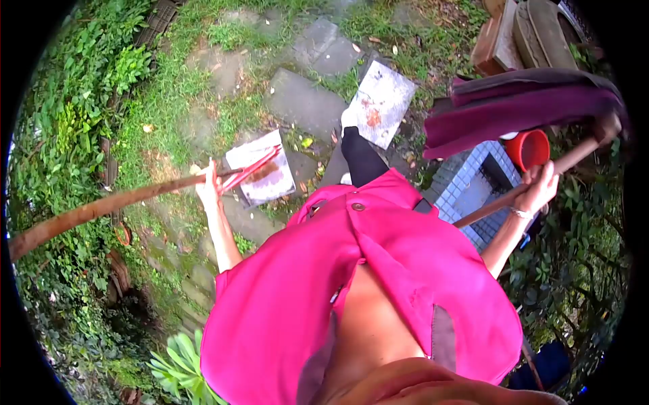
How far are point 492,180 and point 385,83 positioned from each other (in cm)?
107.4

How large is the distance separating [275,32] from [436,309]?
1.509 m

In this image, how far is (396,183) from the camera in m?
0.481

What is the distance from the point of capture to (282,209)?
55.68 inches

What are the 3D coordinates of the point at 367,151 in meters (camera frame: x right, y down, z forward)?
(0.146, -0.167, 0.659)

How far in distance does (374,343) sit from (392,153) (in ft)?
4.119

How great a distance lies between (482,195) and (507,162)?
1.231 feet

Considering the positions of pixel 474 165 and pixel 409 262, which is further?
pixel 474 165

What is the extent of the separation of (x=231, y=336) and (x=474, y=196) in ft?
5.269

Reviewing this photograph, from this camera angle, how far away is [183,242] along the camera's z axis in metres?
1.734

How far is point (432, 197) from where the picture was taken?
1062mm

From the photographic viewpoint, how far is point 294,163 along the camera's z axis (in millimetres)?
1337

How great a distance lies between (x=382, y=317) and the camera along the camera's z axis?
14.9 cm

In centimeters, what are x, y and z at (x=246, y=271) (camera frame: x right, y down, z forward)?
(-8.9, 8.1, 21.9)

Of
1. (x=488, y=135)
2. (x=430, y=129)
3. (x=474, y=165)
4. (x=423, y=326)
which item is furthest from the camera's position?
(x=474, y=165)

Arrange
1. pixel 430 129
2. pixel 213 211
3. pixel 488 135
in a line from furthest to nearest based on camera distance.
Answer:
pixel 213 211, pixel 430 129, pixel 488 135

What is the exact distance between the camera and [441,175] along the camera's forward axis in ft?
3.664

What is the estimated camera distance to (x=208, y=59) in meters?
1.121

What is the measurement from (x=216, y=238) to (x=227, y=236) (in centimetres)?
2.7

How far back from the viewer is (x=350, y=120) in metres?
1.131

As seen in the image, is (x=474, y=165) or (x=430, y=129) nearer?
(x=430, y=129)

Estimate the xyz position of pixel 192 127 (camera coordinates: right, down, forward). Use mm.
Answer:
(-1016, -579, 1298)

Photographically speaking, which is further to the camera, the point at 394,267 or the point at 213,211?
the point at 213,211
